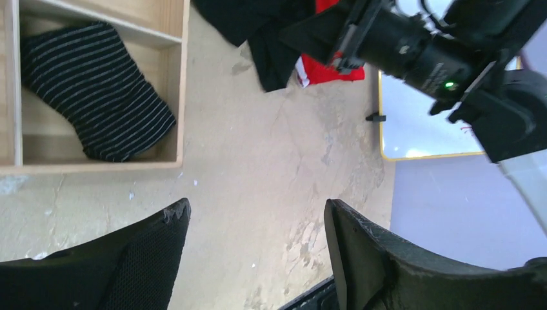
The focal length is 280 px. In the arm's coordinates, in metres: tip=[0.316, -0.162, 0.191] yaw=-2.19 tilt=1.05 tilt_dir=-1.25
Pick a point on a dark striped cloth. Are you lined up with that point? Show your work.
Dark striped cloth: at (80, 72)
Spot straight below the gripper: (137, 174)
Error right in the picture ≈ -0.054 m
Error up in the picture ≈ 0.082 m
Picture right, in the arm's axes = (cos(yaw), sin(yaw)) = (cos(-2.19), sin(-2.19)) = (-0.580, -0.814)
Picture up, in the arm's axes = (-sin(yaw), cos(yaw)) = (0.814, -0.580)
Move = error right × picture right + error up × picture up = -0.054 × (-0.580, -0.814) + 0.082 × (0.814, -0.580) = (0.098, -0.004) m
New position = tip + move = (0.316, -0.162) + (0.098, -0.004) = (0.414, -0.166) m
Distance to move = √(0.098² + (-0.004)²) = 0.098 m
Lined up (within 0.02 m)? 0.098 ≥ 0.02, so no
